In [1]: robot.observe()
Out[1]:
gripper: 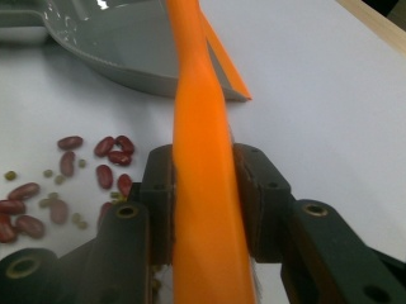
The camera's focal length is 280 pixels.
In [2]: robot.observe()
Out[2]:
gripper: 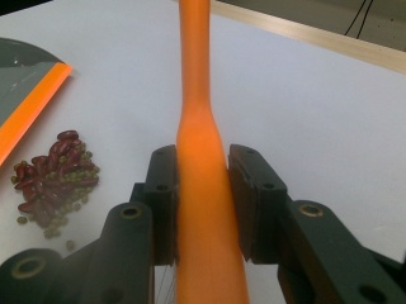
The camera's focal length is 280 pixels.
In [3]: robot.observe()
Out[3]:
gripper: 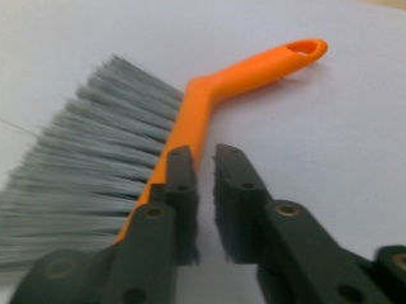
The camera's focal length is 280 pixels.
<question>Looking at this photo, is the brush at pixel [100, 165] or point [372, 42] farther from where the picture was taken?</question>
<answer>point [372, 42]</answer>
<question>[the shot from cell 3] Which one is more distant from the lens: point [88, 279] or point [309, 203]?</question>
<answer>point [309, 203]</answer>
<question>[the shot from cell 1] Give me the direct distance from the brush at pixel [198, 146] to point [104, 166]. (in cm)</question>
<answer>8.7</answer>
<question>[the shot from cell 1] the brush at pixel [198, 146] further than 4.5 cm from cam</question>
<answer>yes</answer>
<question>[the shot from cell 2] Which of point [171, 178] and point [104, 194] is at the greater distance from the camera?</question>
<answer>point [104, 194]</answer>
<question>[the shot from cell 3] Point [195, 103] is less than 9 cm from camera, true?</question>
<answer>no</answer>
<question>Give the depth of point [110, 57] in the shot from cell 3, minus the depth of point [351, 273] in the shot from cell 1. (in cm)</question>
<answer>14.9</answer>
